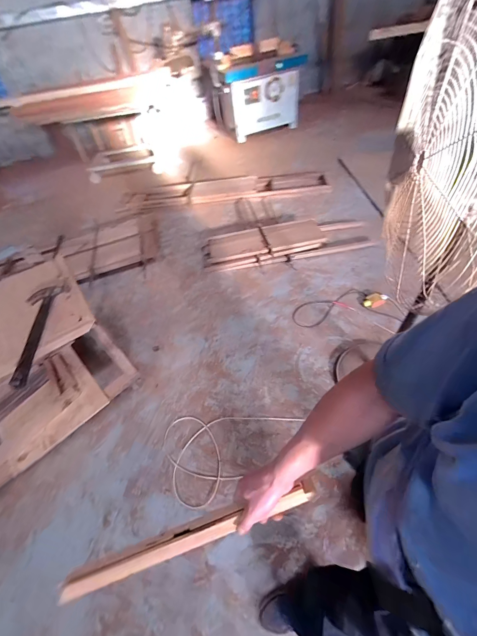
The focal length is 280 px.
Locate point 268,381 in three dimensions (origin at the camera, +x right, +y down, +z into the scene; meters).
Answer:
(0.166, 0.348, 1.514)

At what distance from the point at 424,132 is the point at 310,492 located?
0.857 meters

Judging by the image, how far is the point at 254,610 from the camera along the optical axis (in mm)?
939

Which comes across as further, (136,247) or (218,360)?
(136,247)

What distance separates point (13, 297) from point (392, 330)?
6.042 ft

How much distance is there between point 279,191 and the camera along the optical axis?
8.616 feet

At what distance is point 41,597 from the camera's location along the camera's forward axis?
0.965 meters

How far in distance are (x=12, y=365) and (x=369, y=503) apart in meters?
0.993

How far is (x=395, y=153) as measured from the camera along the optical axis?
85.0cm

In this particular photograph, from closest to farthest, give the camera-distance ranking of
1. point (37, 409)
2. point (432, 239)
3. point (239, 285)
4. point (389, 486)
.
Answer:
point (389, 486) → point (432, 239) → point (37, 409) → point (239, 285)

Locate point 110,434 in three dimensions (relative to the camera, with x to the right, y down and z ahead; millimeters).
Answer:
(-668, 608, 1429)

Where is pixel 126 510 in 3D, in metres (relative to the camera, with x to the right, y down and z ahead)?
(-0.481, 0.829, 1.173)

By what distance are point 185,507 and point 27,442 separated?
0.742 m

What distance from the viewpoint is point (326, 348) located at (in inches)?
62.58

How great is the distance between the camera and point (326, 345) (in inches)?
63.12

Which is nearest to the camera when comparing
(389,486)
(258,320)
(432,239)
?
(389,486)

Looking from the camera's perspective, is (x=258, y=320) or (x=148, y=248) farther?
(x=148, y=248)

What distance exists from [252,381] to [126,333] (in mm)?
869

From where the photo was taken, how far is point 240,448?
4.212ft

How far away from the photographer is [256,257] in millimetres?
2004

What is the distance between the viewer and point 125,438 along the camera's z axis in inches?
56.55

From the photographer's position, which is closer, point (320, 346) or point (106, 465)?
point (106, 465)

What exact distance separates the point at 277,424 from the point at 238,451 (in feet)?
0.720
